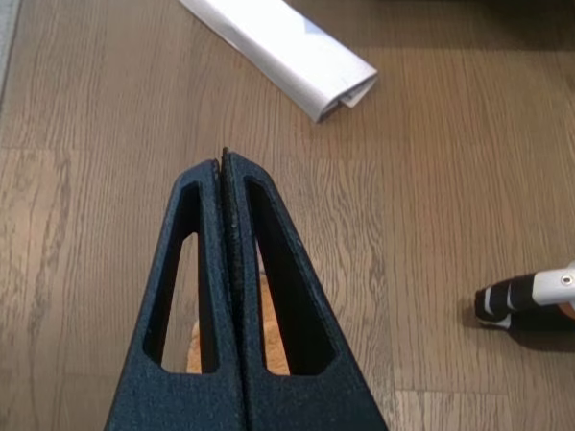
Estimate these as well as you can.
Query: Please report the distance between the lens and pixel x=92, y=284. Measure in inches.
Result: roughly 28.9 in
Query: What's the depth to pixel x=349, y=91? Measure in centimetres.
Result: roughly 86.6 cm
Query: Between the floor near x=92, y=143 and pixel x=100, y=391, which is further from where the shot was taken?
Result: the floor near x=92, y=143
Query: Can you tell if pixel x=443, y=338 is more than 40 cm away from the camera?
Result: yep
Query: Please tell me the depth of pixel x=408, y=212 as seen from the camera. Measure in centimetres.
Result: roughly 83.0 cm
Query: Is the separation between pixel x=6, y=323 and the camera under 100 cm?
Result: yep
